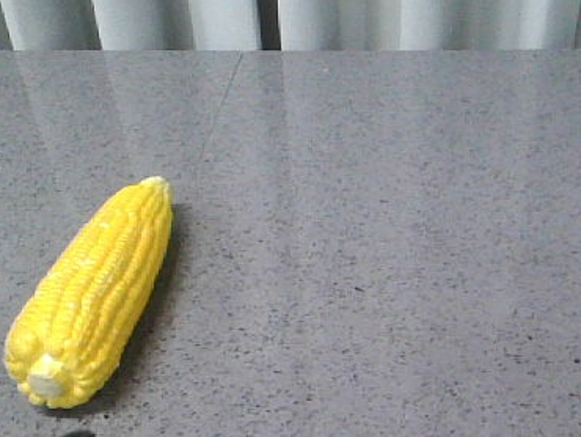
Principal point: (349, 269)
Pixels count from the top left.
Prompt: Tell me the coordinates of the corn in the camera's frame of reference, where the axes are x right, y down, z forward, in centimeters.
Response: -12.7, 3.1, 34.9

